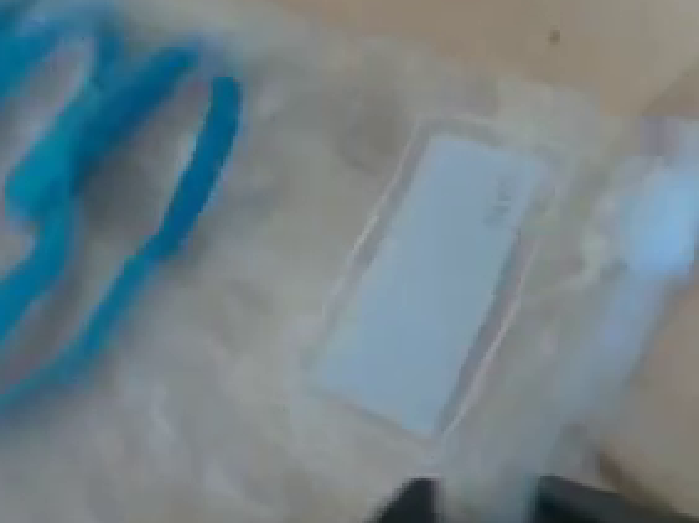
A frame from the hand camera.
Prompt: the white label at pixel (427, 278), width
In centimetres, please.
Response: 2.0 centimetres

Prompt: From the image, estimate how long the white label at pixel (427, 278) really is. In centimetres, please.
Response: 4.7 centimetres

